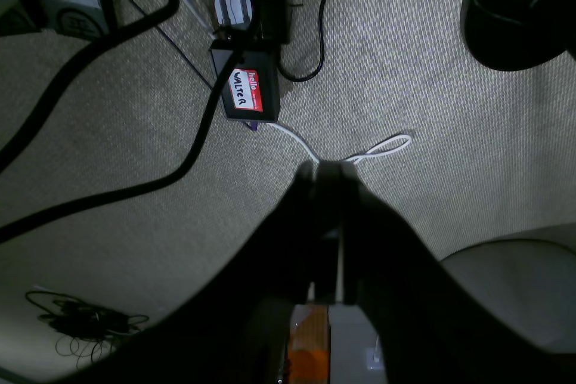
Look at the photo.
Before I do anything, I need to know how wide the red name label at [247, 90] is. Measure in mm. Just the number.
49

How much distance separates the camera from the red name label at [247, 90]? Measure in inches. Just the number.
21.6

